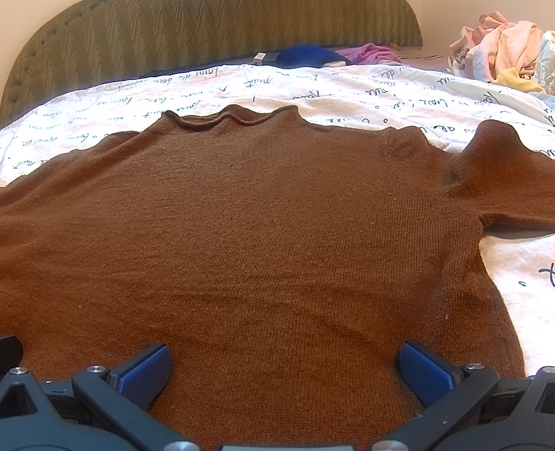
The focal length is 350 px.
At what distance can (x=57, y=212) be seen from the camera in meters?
0.254

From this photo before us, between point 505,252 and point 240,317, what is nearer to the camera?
point 240,317

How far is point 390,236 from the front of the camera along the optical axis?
192 mm

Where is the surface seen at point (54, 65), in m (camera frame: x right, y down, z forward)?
(-0.682, -0.515, 0.855)

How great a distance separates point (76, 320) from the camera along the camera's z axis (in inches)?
6.18

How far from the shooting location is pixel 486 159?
0.234 metres

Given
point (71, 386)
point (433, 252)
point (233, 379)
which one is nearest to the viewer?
point (71, 386)

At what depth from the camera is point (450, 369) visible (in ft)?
0.295

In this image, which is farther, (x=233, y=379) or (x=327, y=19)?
(x=327, y=19)

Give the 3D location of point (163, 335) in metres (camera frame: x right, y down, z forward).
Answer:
(-0.052, 0.049, 0.149)

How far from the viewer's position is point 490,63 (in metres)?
0.642

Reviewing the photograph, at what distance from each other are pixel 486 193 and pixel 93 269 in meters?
0.260

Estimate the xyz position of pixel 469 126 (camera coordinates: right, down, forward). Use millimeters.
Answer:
(218, -120, 355)

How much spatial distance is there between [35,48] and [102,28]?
22.2 cm

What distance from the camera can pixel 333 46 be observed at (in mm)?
1497

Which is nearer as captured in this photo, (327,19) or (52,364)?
(52,364)

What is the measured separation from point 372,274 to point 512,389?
0.338 feet

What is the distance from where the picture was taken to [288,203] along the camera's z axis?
9.18 inches

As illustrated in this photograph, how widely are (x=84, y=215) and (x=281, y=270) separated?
16.5 cm

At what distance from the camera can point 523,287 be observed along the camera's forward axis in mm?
155

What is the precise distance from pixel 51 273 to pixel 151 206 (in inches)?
3.43

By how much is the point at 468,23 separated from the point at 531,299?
2080 millimetres

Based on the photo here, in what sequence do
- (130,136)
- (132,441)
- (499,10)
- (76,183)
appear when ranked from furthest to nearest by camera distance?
(499,10), (130,136), (76,183), (132,441)
